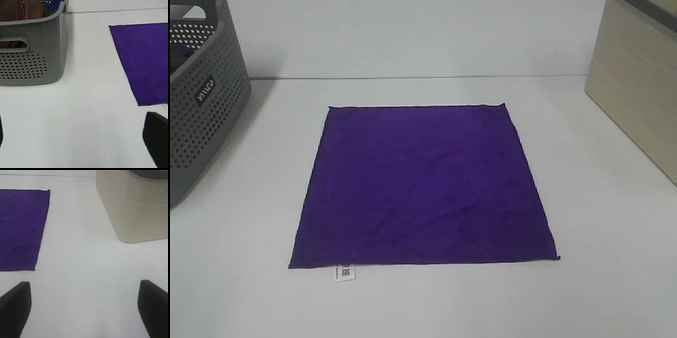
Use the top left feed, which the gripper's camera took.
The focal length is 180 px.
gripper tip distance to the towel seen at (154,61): 44.9 cm
